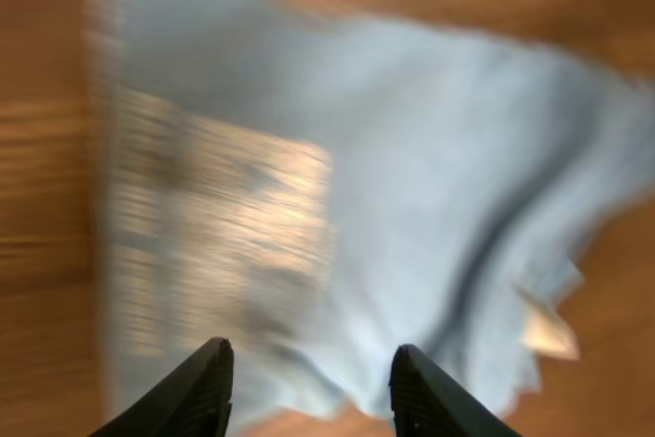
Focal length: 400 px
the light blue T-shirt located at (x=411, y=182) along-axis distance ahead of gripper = 11.8 cm
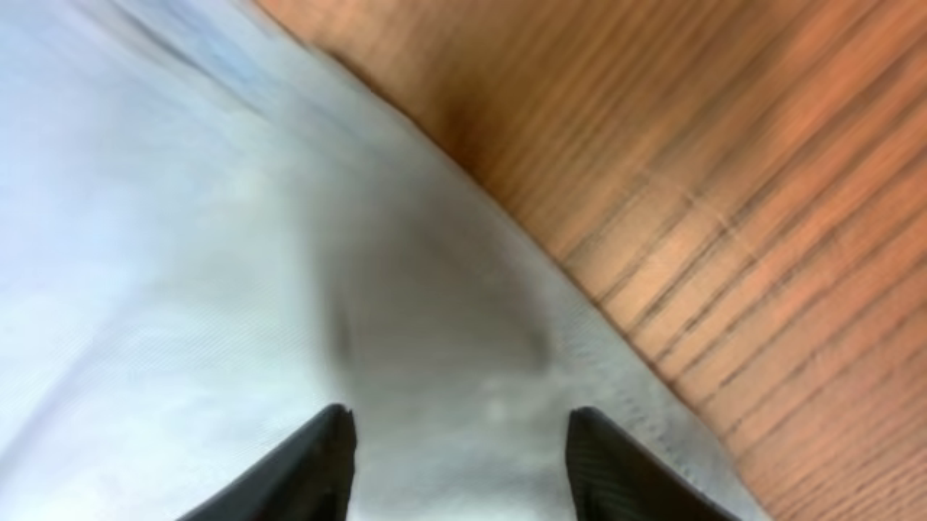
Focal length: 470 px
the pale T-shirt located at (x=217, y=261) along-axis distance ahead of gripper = 2.2 cm
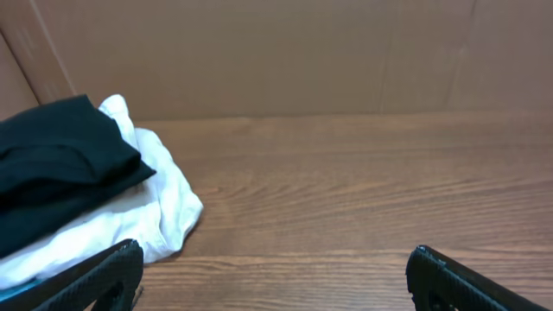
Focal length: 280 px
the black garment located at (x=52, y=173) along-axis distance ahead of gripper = 13.8 cm
